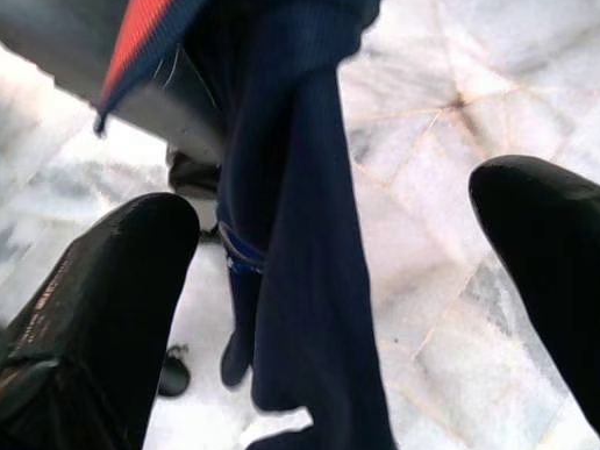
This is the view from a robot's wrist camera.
Question: Say the depth of point (x=568, y=27). Give it in m. Leave out the unit.
Answer: 1.00

Question: Say the depth of point (x=7, y=148). Give it in m. Leave out the unit.
Answer: 0.90

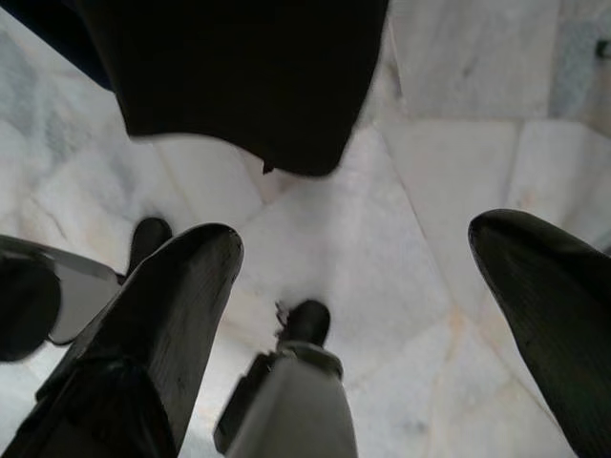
Question: Say the depth of point (x=86, y=164). Give it in m. Leave out the unit.
Answer: 0.63

Question: Say the depth of point (x=376, y=421). Give it in m. Leave out the unit.
Answer: 0.62

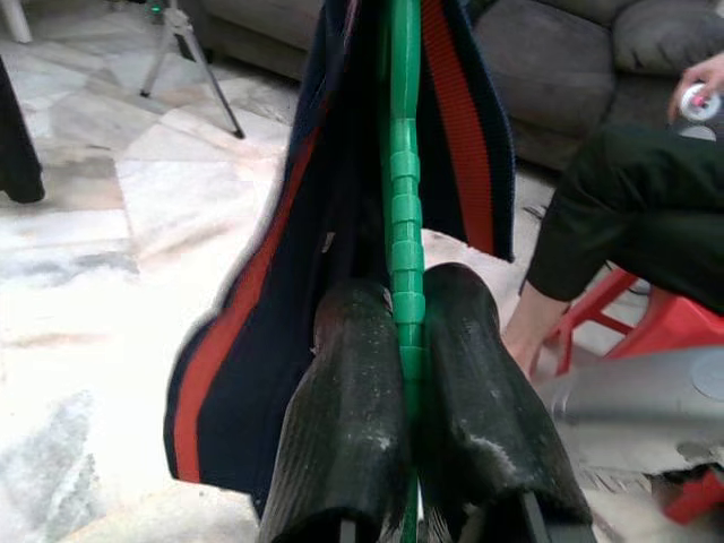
Question: Say the depth of point (x=458, y=80). Give it in m. Leave out the unit.
Answer: 0.10

Question: Say the depth of point (x=649, y=322). Give it in m. Leave out the unit.
Answer: 0.69

